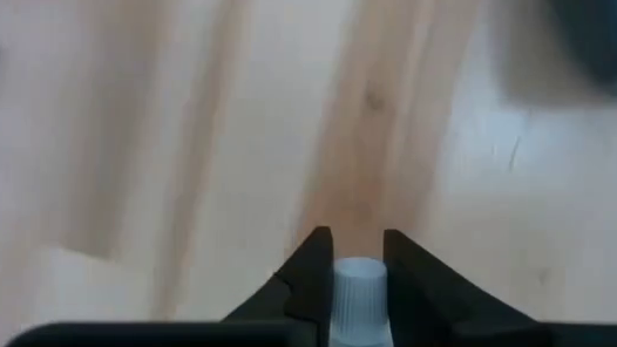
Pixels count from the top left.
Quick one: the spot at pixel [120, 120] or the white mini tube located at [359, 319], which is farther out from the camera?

spot at pixel [120, 120]

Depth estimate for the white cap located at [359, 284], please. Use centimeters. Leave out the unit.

9.2

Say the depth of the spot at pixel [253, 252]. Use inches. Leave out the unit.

5.5

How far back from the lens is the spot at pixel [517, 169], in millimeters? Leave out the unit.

124

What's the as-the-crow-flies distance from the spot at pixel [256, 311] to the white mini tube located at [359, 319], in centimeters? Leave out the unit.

3.9

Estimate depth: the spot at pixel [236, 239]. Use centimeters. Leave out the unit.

13.9

